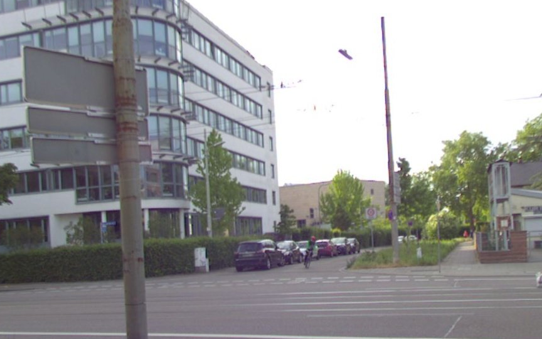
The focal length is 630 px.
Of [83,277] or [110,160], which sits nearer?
[110,160]

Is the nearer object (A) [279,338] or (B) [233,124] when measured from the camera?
(A) [279,338]

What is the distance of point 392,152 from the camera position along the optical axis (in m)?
31.0

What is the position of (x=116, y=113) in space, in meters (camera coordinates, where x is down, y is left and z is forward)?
(-0.80, 2.30, 9.44)

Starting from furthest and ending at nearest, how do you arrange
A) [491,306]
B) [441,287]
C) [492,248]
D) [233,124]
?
[233,124] > [492,248] > [441,287] > [491,306]

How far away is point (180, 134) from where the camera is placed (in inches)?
1719

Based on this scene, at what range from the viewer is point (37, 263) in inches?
1291

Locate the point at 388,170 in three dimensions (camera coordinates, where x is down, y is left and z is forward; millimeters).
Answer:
(80, -5717, 30807)

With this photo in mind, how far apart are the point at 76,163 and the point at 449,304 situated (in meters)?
9.44

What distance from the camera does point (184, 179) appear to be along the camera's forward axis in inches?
1719

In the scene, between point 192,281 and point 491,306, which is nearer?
point 491,306

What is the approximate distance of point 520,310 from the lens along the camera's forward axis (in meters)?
12.7

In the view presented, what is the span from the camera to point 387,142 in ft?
102

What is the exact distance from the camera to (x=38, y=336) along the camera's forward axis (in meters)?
13.1

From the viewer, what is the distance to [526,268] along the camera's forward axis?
26.3 m

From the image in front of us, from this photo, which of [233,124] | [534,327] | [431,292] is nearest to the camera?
[534,327]

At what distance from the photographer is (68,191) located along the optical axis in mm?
42107

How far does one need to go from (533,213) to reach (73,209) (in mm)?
31192

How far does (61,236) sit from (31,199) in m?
3.22

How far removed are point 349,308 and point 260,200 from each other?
53.8 metres

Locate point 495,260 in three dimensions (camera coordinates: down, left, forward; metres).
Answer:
(4.02, -10.21, 28.34)

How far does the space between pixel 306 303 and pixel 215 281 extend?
13326 mm

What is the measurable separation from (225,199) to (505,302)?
28.6 metres
